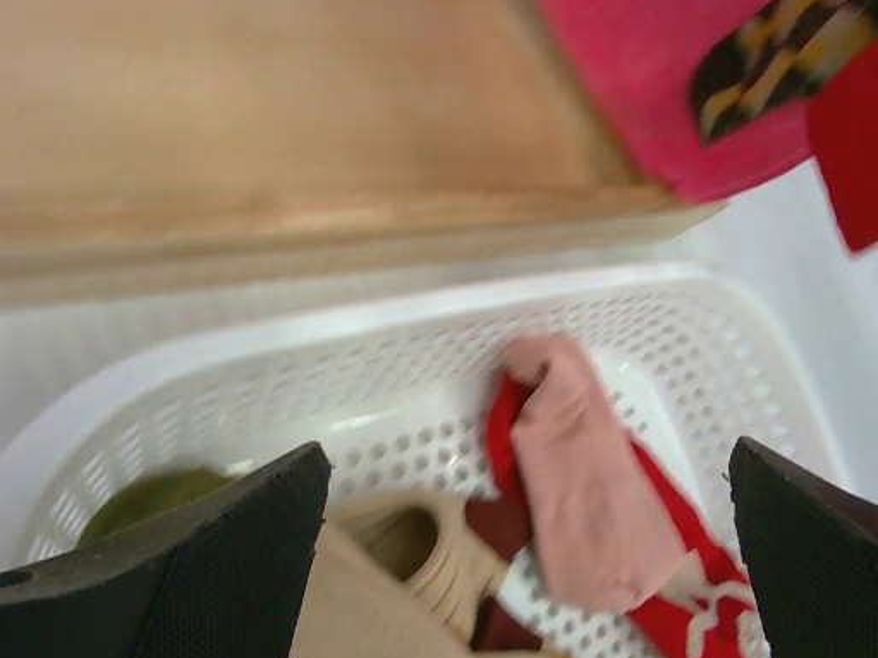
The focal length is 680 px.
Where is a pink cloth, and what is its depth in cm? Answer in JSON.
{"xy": [610, 547], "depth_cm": 30.6}
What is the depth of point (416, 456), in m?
0.295
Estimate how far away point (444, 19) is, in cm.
38.2
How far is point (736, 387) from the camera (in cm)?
37.0
